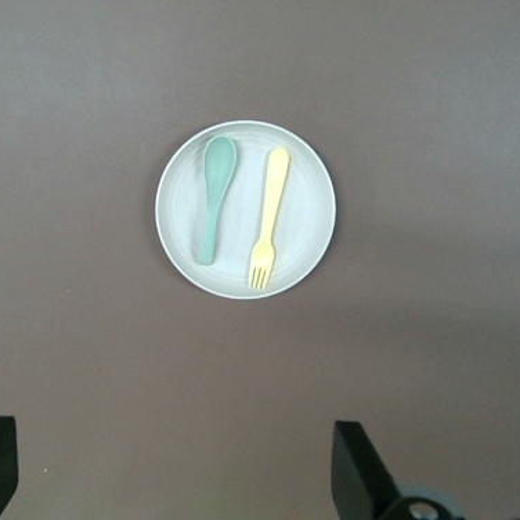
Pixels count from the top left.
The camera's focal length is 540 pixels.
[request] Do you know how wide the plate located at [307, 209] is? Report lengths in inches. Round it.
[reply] 8 inches
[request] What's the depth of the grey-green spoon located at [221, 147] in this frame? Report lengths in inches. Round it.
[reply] 24 inches
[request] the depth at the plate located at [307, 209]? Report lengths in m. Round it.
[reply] 0.61 meters
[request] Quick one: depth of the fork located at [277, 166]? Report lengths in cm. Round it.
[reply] 60 centimeters
